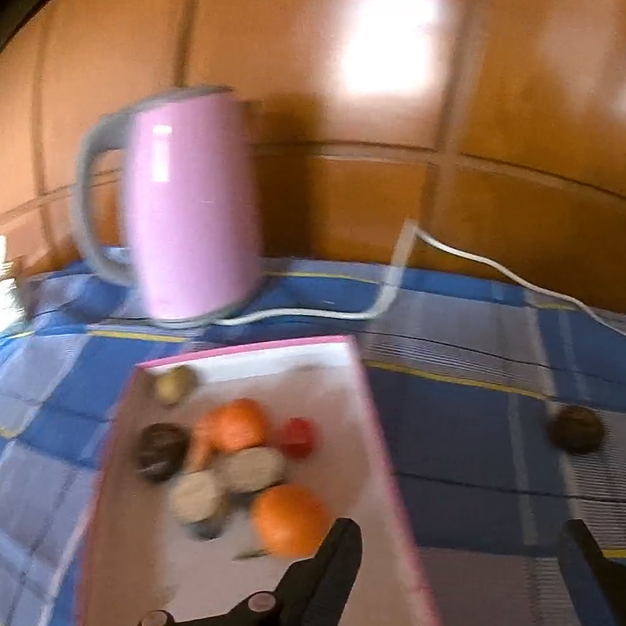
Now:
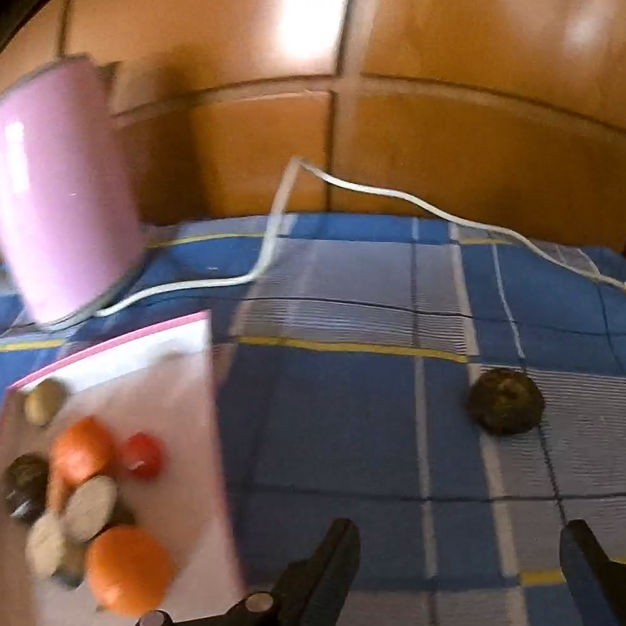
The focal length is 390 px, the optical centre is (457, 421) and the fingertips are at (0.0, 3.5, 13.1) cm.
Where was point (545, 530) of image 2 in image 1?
[607, 521]
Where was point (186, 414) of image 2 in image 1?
[330, 411]
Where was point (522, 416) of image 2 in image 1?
[590, 441]
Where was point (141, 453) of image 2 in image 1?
[298, 433]
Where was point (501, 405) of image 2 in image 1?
[576, 431]
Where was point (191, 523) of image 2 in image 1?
[344, 491]
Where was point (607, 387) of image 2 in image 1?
out of view
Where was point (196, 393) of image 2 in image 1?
[340, 397]
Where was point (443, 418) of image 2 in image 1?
[530, 437]
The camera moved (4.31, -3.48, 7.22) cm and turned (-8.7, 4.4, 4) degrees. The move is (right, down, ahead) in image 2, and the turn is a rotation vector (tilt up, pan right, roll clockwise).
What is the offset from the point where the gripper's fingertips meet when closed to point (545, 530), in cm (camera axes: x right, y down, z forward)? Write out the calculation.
Match in image 1: (607, 521)
Lens distortion: large, but it has little effect on this depth
Without the rotation = (607, 521) rotated by (8.7, -4.4, -4) degrees = (575, 449)
Parallax in y = 449 - 530 = -81 px
Pixels from centre = 449 - 421 = 28 px
Depth = (focal length * move down - pixels from centre * move ahead) / parallax = (390 * (-3.48) - 28 * 7.22) / (-81) = (-1357.2 - 202.16) / (-81) = -1559.36 / (-81) = 19.3 cm
Right of the camera ≈ 4.5 cm
Down from the camera ≈ 5.7 cm
From the fingertips = (right, down, depth) - fingertips = (4.5, 5.7, 19.3) - (0.0, 3.5, 13.1) = (4.5, 2.2, 6.2) cm
Between the fingers? no
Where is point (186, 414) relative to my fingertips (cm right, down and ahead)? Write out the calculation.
Match in image 1: (330, 411)
Lens distortion: too large to triangulate
Depth by eye ≈ 18.7 cm
Right of the camera ≈ -15.8 cm
Down from the camera ≈ -0.4 cm
From the fingertips = (right, down, depth) - fingertips = (-15.8, -0.4, 18.7) - (0.0, 3.5, 13.1) = (-15.8, -3.9, 5.6) cm
Between the fingers? no
